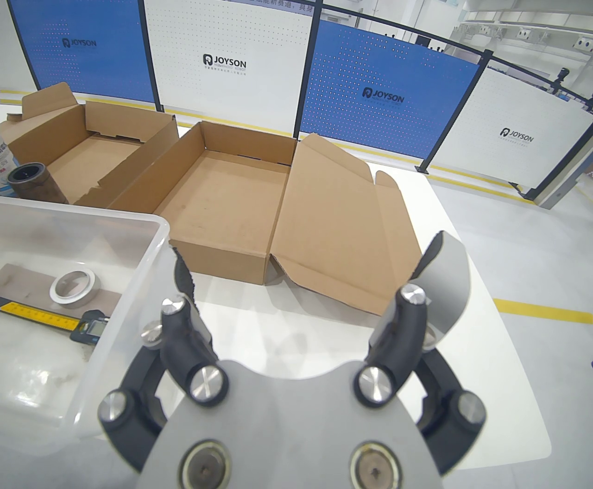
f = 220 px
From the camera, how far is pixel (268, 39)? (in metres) 1.797 meters.
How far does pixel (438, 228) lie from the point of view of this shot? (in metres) 0.460 meters.
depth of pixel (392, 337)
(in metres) 0.072 meters.
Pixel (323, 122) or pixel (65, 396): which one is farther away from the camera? Pixel (323, 122).
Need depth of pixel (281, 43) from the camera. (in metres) 1.808 meters.
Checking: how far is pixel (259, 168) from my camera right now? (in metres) 0.490 meters.
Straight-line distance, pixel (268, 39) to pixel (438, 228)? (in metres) 2.190 meters.
